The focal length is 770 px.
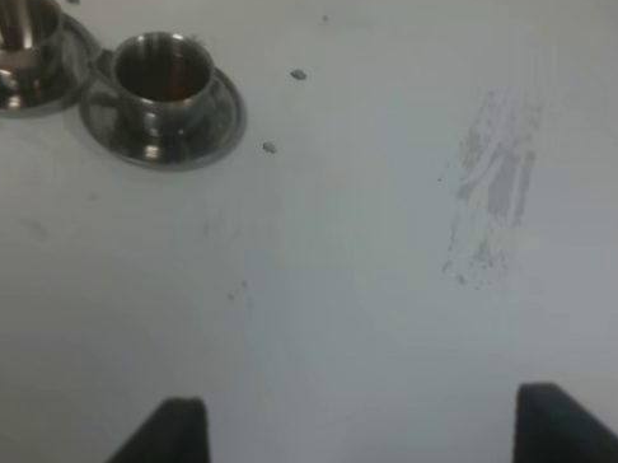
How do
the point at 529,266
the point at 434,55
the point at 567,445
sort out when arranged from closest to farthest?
the point at 567,445, the point at 529,266, the point at 434,55

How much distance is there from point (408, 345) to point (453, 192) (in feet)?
0.375

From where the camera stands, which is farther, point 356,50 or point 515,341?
point 356,50

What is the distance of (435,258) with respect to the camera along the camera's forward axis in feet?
1.451

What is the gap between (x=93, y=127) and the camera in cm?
45.2

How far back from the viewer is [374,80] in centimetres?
52.3

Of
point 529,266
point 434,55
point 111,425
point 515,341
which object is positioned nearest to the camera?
point 111,425

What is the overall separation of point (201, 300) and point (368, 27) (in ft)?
0.843

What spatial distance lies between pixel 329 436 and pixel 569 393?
0.130m

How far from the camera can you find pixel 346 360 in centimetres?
39.5

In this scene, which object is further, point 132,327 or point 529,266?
point 529,266

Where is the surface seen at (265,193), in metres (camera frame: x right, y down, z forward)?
(-0.026, -0.022, 0.452)

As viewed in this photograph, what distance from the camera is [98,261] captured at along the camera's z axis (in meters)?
0.408

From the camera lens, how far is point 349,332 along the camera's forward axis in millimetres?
405

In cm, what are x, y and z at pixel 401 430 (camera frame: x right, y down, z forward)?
(4.5, 9.7, 37.7)

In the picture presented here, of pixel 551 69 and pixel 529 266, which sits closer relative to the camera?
pixel 529 266

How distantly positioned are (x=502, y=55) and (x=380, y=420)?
0.304 metres

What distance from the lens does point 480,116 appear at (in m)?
0.518

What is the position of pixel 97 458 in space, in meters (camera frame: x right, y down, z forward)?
(-0.093, 0.100, 0.348)

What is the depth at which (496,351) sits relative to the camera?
412 millimetres

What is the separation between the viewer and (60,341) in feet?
1.240

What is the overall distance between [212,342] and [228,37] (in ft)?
0.759

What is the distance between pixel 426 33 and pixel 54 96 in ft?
0.862
